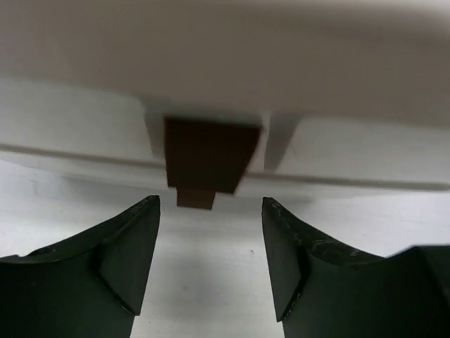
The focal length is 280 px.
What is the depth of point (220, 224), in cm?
26.5
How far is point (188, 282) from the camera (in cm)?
25.4
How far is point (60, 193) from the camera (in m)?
0.253
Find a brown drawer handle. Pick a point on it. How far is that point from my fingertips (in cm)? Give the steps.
Where the fingertips would meet: at (209, 202), depth ≈ 14.9 cm
Brown drawer handle: at (211, 161), depth ≈ 7.1 cm
Forward = object depth - fingertip depth = 7.1 - 14.9 = -7.8 cm
Right of the fingertips ≈ 0.3 cm
Down from the fingertips ≈ -1.9 cm
Straight-line distance = sqrt(forward^2 + right^2 + down^2) = sqrt((-7.8)^2 + 0.3^2 + (-1.9)^2) = 8.0 cm
